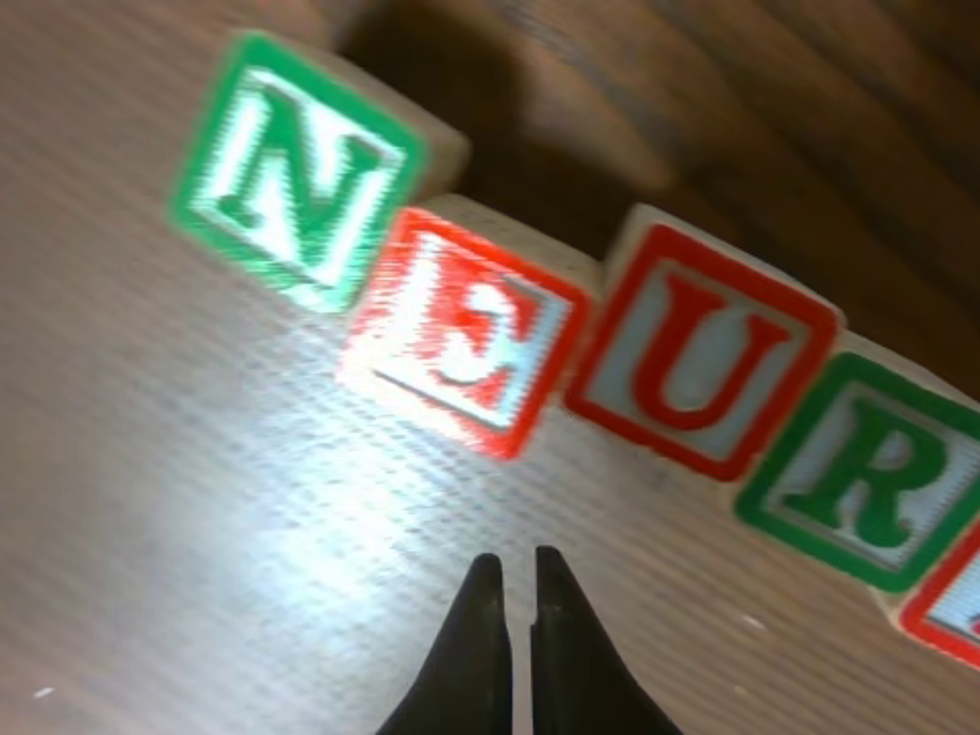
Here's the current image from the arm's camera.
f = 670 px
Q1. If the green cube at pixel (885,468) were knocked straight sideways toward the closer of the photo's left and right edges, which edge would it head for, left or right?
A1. right

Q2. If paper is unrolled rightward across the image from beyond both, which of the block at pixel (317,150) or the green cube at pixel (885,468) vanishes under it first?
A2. the block

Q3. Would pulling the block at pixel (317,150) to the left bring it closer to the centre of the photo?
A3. no

